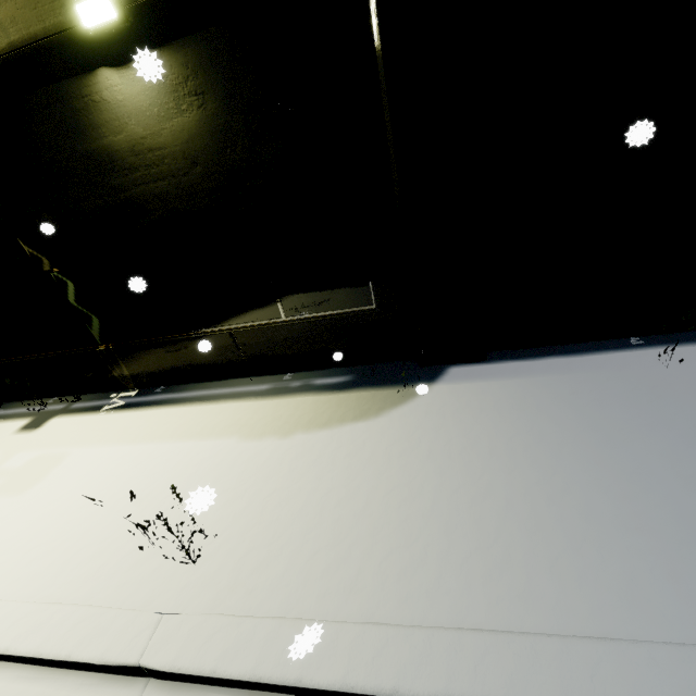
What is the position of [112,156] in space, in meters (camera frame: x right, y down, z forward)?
(-3.14, -2.56, 4.64)

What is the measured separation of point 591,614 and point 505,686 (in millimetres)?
752

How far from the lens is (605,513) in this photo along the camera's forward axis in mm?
2846

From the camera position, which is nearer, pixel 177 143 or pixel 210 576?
pixel 210 576

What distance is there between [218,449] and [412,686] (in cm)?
330

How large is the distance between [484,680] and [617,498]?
1.82 meters

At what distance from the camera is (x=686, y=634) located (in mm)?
2121

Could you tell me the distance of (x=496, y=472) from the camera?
3.39 meters

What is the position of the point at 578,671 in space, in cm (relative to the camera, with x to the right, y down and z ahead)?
(136, 191, 206)

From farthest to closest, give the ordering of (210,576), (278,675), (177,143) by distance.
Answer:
(177,143) > (210,576) > (278,675)

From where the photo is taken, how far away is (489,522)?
117 inches

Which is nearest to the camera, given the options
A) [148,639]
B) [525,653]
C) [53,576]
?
[525,653]

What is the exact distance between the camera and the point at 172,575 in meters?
3.15

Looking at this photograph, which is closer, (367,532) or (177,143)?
(367,532)

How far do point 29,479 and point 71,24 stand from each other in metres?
5.76

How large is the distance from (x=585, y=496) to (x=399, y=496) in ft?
5.25

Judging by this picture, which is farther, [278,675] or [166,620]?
[166,620]

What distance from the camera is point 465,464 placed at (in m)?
3.55

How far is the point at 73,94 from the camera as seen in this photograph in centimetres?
434

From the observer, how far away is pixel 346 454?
404cm

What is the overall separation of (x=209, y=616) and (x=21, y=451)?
5.01m

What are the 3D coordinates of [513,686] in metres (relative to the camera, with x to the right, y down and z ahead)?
(0.98, 2.00, 2.06)

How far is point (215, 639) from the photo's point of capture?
2.59 metres
